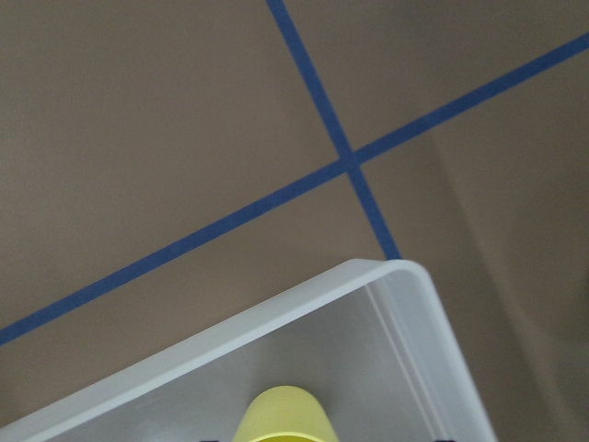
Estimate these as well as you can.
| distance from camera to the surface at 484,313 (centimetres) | 30.1 |
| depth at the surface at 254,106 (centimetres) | 28.7 |
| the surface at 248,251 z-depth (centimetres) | 29.2 |
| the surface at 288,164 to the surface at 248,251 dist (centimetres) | 6.6 |
